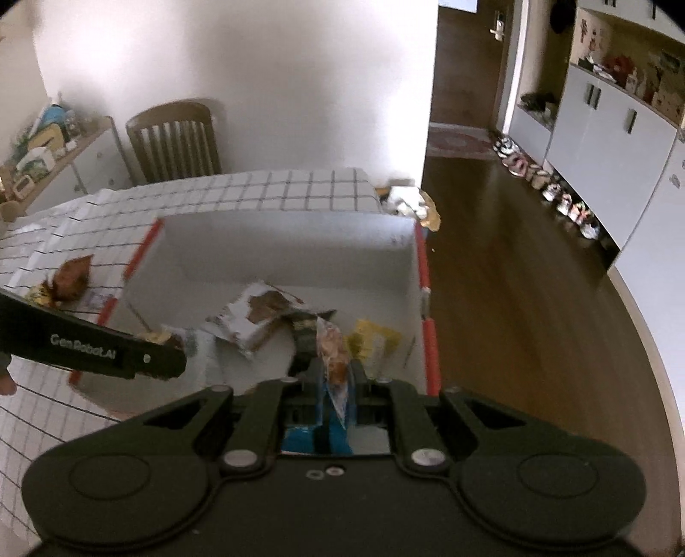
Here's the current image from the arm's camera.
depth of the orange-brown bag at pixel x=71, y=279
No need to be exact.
I'd estimate 34 centimetres.
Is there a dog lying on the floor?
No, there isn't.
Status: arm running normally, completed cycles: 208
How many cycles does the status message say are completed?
208 cycles
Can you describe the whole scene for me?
A black gripper is held over a white box with red edges, which holds several small packets and sits by a table with a checked cloth. Behind it are a wooden chair and a white wall. On the right, a dark wooden floor leads past white cabinets and a row of shoes to a brown door.
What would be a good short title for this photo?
Gripper Over a Box of Packets
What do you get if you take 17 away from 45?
Taking 17 away from 45 leaves 28.
